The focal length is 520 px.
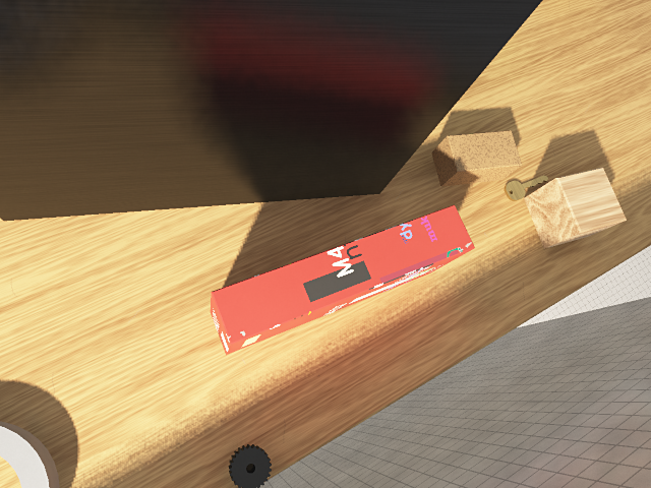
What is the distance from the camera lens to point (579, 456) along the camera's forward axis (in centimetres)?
44.2

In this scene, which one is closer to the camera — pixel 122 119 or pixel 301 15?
pixel 301 15

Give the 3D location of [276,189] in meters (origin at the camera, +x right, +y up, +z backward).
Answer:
(-0.040, 0.045, -0.423)

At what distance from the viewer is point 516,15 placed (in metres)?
0.252

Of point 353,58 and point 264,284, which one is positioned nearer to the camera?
point 353,58

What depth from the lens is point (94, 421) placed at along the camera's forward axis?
0.372 metres

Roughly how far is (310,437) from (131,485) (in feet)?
0.433

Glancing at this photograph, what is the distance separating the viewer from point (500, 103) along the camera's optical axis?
534mm

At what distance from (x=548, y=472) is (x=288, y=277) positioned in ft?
0.966

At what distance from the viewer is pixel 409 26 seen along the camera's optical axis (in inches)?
9.75

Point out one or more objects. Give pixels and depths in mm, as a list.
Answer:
- box (336, 279): 353 mm
- key (520, 188): 505 mm
- gear (256, 471): 368 mm

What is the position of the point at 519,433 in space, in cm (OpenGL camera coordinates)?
(21.1, -20.7, -56.4)

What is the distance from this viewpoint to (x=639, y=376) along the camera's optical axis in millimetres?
544

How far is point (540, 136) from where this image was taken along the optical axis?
20.99 inches

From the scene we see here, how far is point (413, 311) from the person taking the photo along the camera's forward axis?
44.8 centimetres

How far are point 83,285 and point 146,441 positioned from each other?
0.127 m

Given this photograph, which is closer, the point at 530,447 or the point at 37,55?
the point at 37,55

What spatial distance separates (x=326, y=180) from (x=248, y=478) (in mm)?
231
